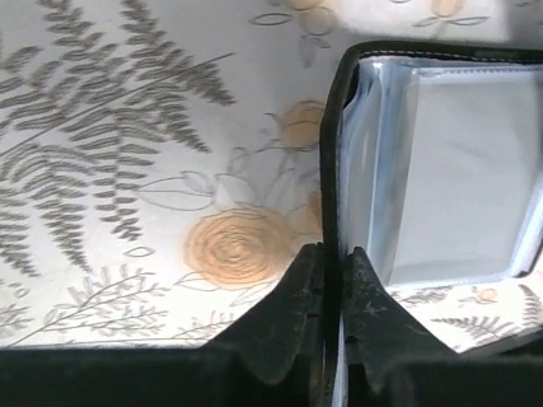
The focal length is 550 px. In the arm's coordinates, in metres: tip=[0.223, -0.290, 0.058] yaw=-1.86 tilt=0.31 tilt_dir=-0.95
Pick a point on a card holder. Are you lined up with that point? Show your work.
Card holder: pixel (459, 126)
Where the gripper would land: (307, 160)
Gap right in the image ~ 0.049 m
Gap up in the image ~ 0.014 m
Image right, in the arm's axes = (cos(yaw), sin(yaw)) = (cos(-1.86), sin(-1.86)) = (-0.285, -0.958)
Image up, in the arm's axes = (-sin(yaw), cos(yaw)) = (0.958, -0.285)
Move = gap right * image right + gap up * image up = 0.049 * (-0.285, -0.958) + 0.014 * (0.958, -0.285) = (-0.001, -0.051) m
Target = tip + move = (0.223, -0.290) + (-0.001, -0.051) = (0.222, -0.341) m
Length of the move = sqrt((-0.001)**2 + (-0.051)**2) = 0.051 m
Lined up (within 0.02 m)? 0.051 >= 0.02, so no
